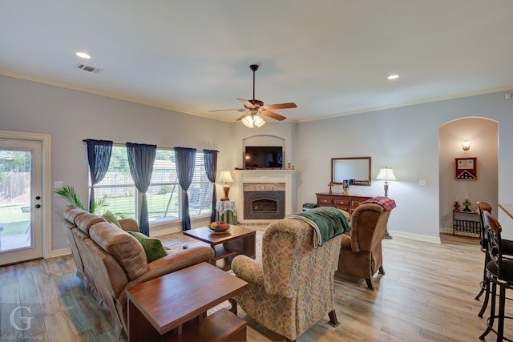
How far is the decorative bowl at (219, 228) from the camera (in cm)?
364.4
